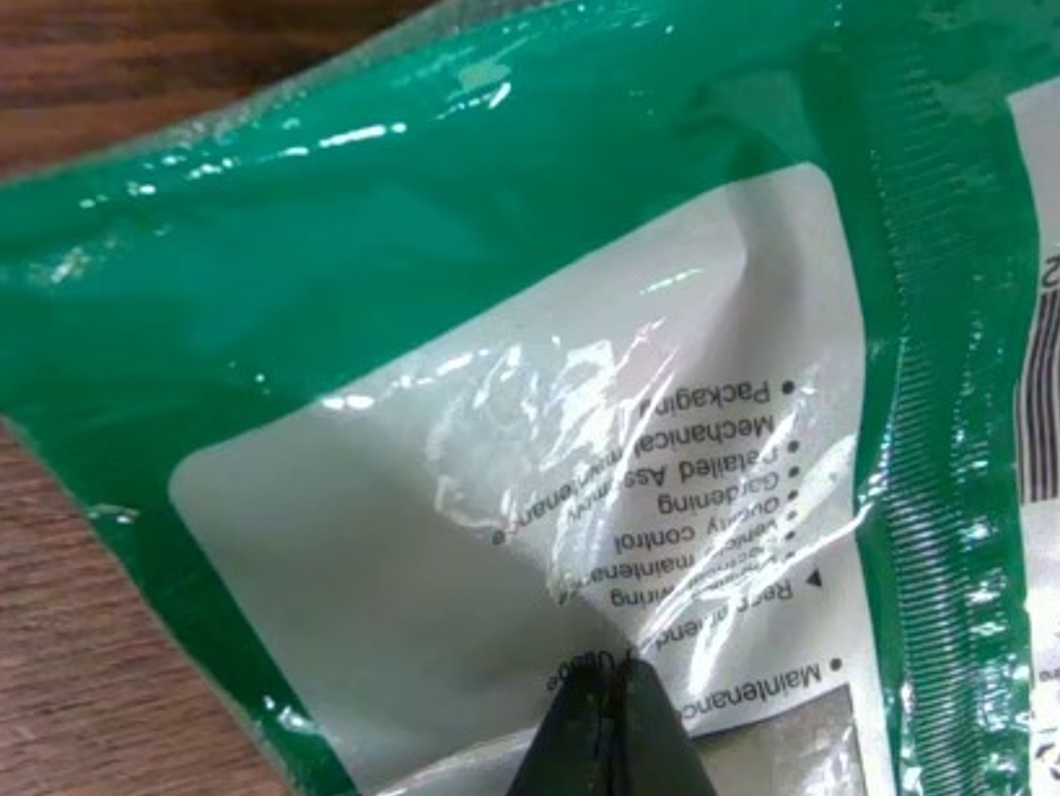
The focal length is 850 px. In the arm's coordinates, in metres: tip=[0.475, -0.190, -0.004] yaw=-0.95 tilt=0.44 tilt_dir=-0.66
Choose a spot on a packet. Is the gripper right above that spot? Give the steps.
Packet: at (675, 330)
Spot straight below the gripper: (605, 701)
Error right in the picture ≈ 0.006 m
Error up in the picture ≈ 0.043 m
Picture right, in the arm's axes = (cos(yaw), sin(yaw)) = (cos(-0.95), sin(-0.95)) = (0.582, -0.813)
Picture up, in the arm's axes = (-sin(yaw), cos(yaw)) = (0.813, 0.582)
Move = error right × picture right + error up × picture up = 0.006 × (0.582, -0.813) + 0.043 × (0.813, 0.582) = (0.038, 0.020) m
Target = tip + move = (0.475, -0.190) + (0.038, 0.020) = (0.513, -0.170) m
Distance to move = √(0.038² + 0.020²) = 0.043 m
Lined up (within 0.02 m)? 0.043 ≥ 0.02, so no
